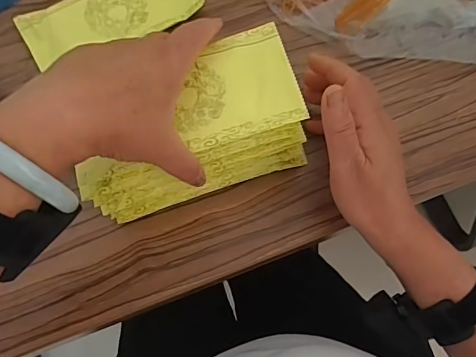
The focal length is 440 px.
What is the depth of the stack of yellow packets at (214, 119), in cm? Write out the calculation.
Edges: (75, 173), (303, 98)
True span ≈ 19.6 cm
Span in the image = √((303 − 75)² + (173 − 98)²) = 240 px
Depth = focal length × true span ÷ span in the image = 440 × 19.6 ÷ 240 = 35.9 cm
